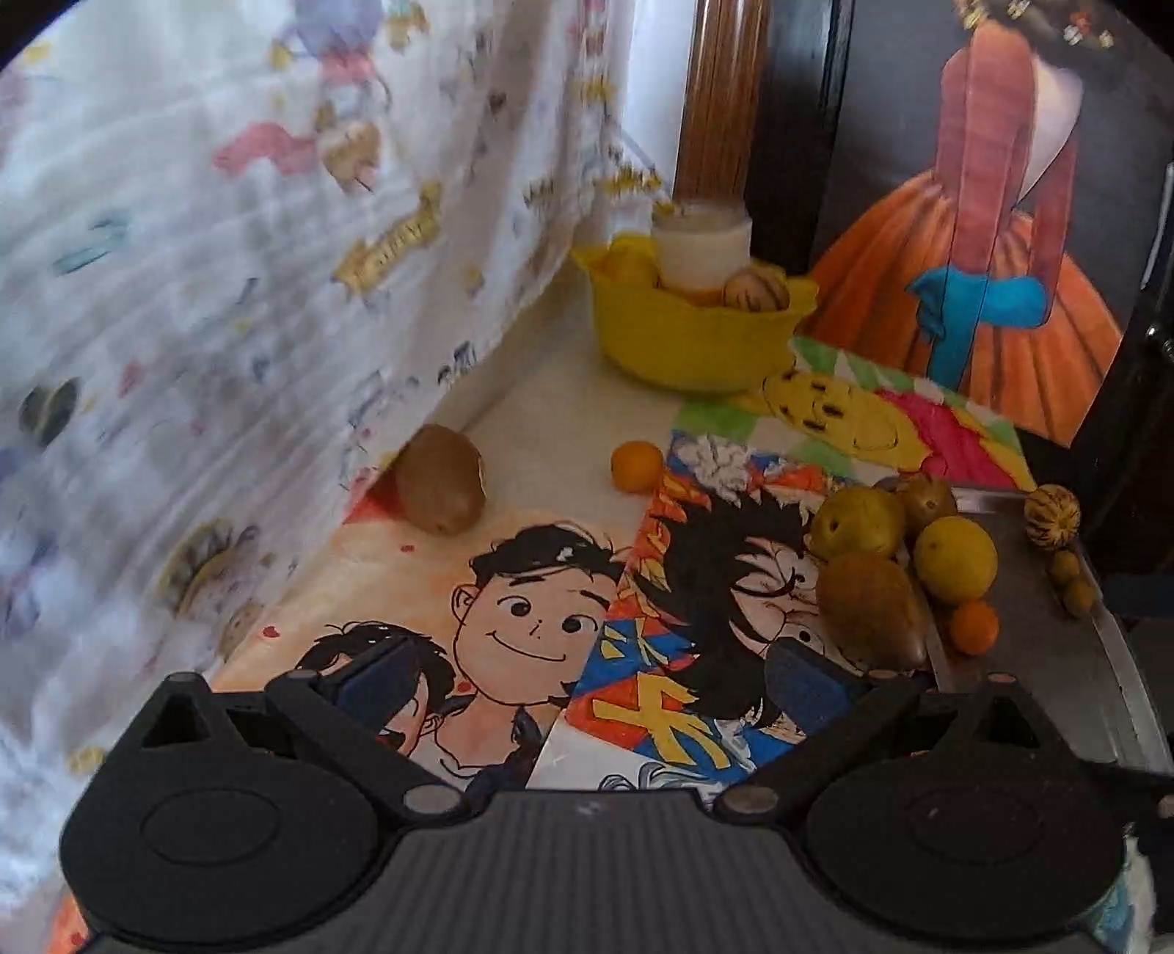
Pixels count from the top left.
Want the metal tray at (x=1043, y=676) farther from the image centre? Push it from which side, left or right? left
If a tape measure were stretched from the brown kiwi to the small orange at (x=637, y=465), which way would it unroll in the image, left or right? right
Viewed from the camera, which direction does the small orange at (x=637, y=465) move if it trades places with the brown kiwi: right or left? left
